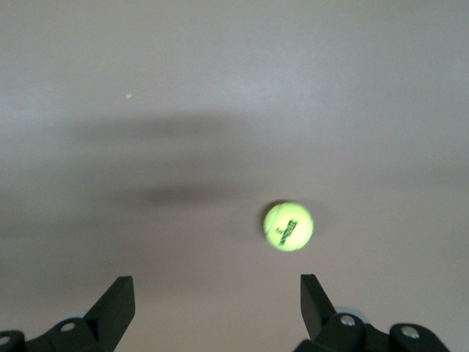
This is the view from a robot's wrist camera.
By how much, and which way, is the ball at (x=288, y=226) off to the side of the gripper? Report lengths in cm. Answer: 8.3 centimeters right
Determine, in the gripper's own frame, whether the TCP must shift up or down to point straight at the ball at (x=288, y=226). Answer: down
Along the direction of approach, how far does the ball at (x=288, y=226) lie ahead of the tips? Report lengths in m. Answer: 0.213 meters
